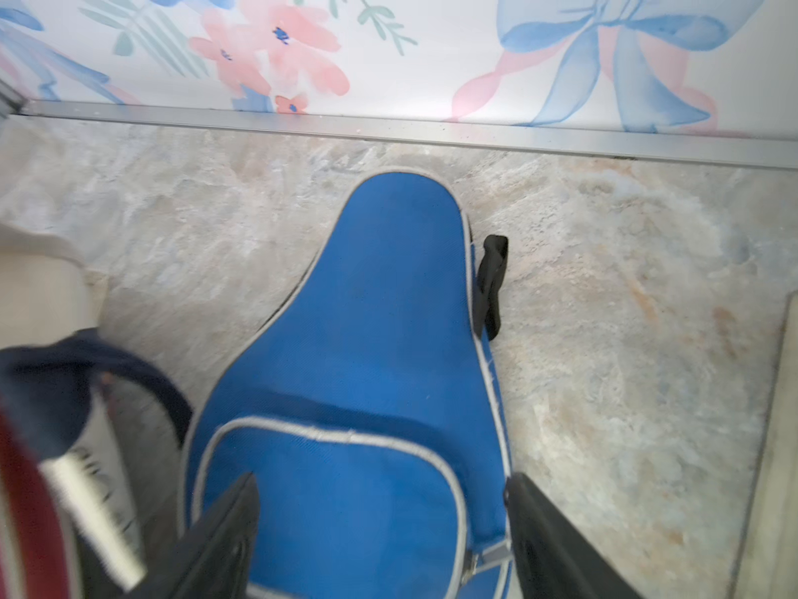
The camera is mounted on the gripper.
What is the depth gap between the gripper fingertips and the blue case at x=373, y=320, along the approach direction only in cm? 9.9 cm
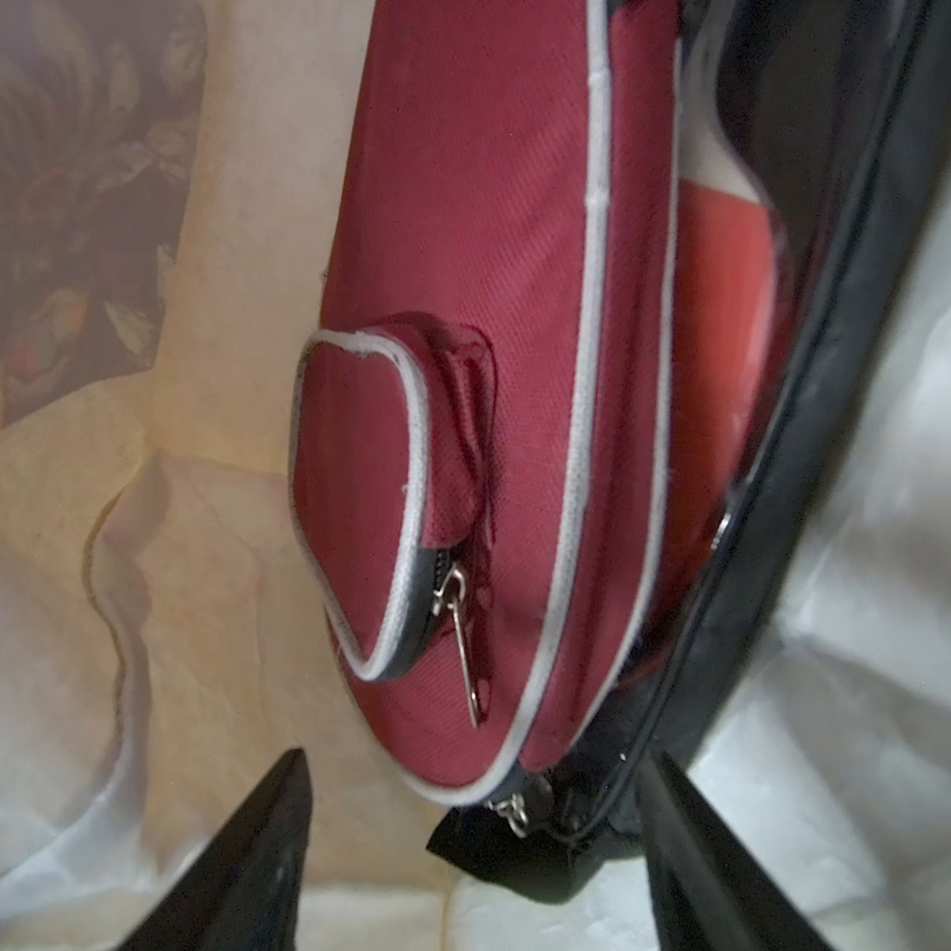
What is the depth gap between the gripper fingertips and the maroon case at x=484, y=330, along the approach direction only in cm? 5.2 cm
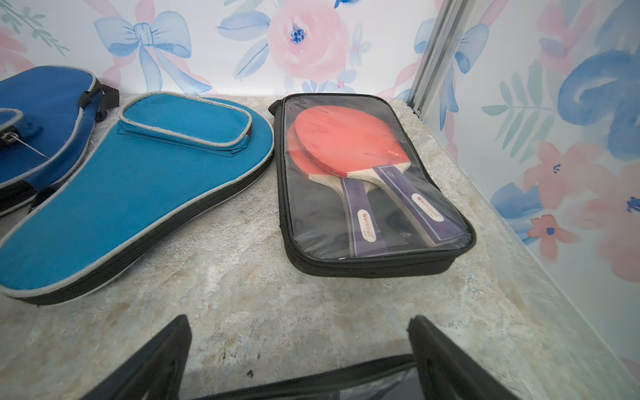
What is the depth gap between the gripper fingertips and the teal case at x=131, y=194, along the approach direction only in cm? 12.9 cm
